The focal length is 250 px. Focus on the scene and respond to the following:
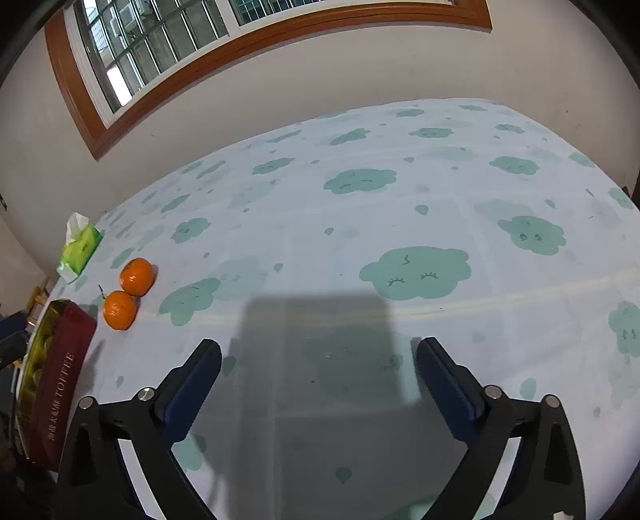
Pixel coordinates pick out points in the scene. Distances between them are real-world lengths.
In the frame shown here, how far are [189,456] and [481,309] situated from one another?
19.2 cm

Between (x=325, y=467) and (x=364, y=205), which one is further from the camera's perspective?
(x=364, y=205)

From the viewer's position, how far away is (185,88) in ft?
1.704

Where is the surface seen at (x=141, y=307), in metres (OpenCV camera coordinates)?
(-0.180, 0.036, 0.203)

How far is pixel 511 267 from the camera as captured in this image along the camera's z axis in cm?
12.4

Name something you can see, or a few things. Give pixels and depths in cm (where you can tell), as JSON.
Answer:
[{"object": "green tissue pack", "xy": [79, 250]}, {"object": "table", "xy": [400, 200], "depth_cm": 19.4}]

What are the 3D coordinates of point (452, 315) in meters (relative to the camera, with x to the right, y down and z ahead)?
(0.073, 0.024, 0.120)

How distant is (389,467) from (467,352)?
0.223ft

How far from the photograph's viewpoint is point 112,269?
29.2 cm

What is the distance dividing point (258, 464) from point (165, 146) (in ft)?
3.061

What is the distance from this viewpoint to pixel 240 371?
0.134m

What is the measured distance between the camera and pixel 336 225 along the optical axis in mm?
194

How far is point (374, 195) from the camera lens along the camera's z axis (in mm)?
208

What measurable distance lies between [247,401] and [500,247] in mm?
188

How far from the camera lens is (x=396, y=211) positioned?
186 mm

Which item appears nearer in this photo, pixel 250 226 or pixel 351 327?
pixel 351 327

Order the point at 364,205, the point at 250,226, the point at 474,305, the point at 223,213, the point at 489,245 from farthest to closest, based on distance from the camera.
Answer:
the point at 223,213 > the point at 250,226 > the point at 364,205 > the point at 489,245 > the point at 474,305

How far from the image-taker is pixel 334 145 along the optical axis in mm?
311
